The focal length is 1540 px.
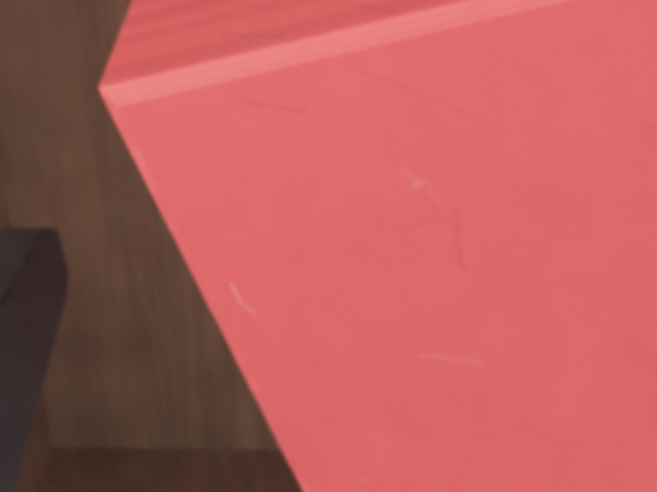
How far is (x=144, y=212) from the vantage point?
170 mm

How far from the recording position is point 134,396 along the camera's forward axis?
0.616 ft

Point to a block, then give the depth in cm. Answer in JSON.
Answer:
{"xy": [600, 115], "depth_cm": 7.8}

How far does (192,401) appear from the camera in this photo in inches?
7.38

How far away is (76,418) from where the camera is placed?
191 mm
